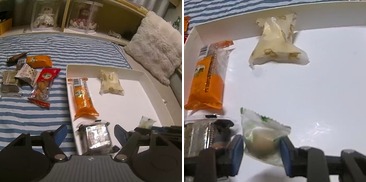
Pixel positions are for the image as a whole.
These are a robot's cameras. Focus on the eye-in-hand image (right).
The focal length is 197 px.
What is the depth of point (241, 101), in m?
0.271
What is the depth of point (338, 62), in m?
0.272
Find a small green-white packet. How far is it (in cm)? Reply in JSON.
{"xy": [262, 140], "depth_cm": 13.2}
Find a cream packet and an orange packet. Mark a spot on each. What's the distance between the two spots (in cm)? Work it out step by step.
Cream packet: pixel (278, 42), depth: about 27.4 cm
Orange packet: pixel (207, 81), depth: about 26.5 cm
Gap in the image plane: about 11.5 cm
Depth gap = 27.4 - 26.5 = 0.9 cm
Straight-line distance = sqrt(gap in the image plane^2 + depth gap^2) = sqrt(11.5^2 + 0.9^2) = 11.5 cm
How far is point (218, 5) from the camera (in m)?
0.418
